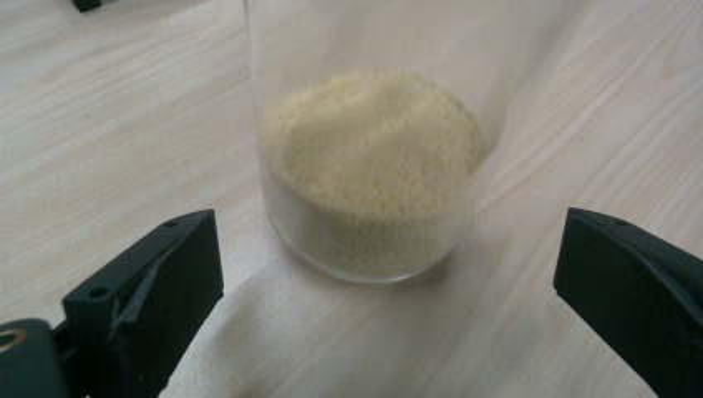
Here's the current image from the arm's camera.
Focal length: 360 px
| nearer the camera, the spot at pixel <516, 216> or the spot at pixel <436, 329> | spot at pixel <436, 329> |
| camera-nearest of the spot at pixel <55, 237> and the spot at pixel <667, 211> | spot at pixel <55, 237> |
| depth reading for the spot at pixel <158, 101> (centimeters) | 18.0 |
